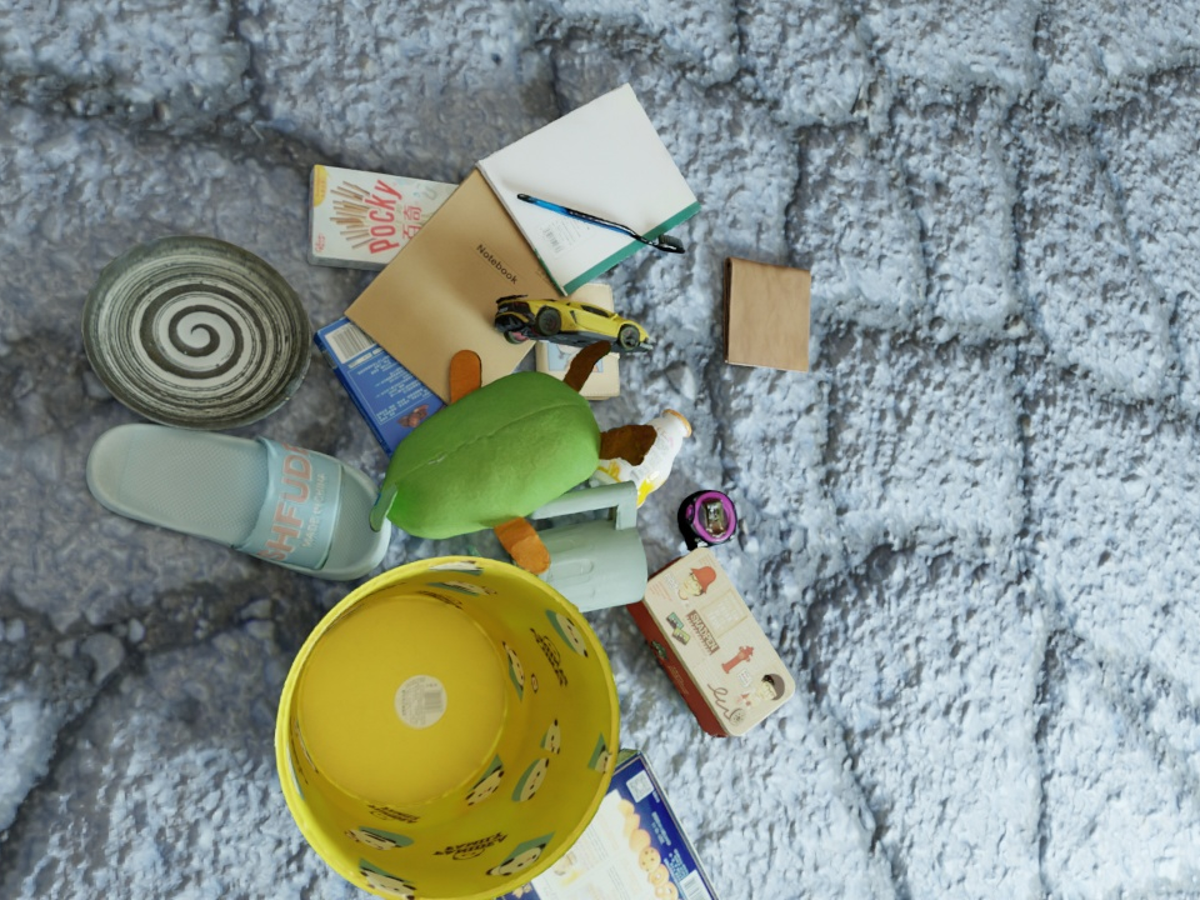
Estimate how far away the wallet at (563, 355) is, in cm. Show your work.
Edges: (588, 283), (589, 400)
Physical span: about 11.4 cm
Span in pixels = sqrt((589 - 588)^2 + (400 - 283)^2) = 117 px
Focal length: about 1150 px
Distance from the camera = focal length * physical span / span in pixels = 1150 * 11.4 / 117 = 112.1 cm
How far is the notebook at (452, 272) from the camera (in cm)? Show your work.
Edges: (522, 232), (400, 364)
Physical span: about 16.4 cm
Span in pixels = sqrt((522 - 400)^2 + (364 - 232)^2) = 180 px
Distance from the camera = focal length * physical span / span in pixels = 1150 * 16.4 / 180 = 104.8 cm
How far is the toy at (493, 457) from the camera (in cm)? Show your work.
Edges: (391, 456), (646, 454)
Physical span: about 21.6 cm
Span in pixels = sqrt((646 - 391)^2 + (456 - 454)^2) = 255 px
Distance from the camera = focal length * physical span / span in pixels = 1150 * 21.6 / 255 = 97.4 cm
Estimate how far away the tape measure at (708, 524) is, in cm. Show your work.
Edges: (678, 524), (736, 510)
Physical span: about 5.9 cm
Span in pixels = sqrt((736 - 678)^2 + (524 - 510)^2) = 60 px
Distance from the camera = focal length * physical span / span in pixels = 1150 * 5.9 / 60 = 113.1 cm
